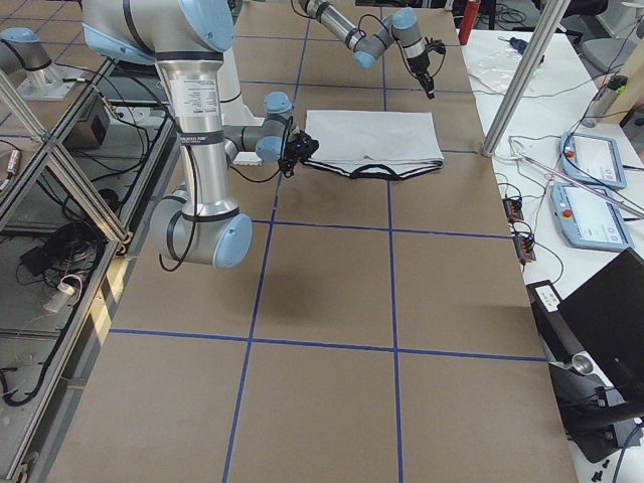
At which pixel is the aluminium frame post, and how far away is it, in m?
(553, 16), 1.013 m
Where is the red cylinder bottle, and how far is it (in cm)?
(471, 15), 199.6 cm
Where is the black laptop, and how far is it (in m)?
(593, 340), 0.937 m
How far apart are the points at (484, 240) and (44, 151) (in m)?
1.737
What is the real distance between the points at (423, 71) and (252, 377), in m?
1.195
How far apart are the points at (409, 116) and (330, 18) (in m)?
0.491
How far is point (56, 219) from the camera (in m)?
2.166
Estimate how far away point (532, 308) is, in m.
1.082
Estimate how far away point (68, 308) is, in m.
1.856
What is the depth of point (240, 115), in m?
1.349
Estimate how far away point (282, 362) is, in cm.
98.6
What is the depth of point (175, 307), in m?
1.080
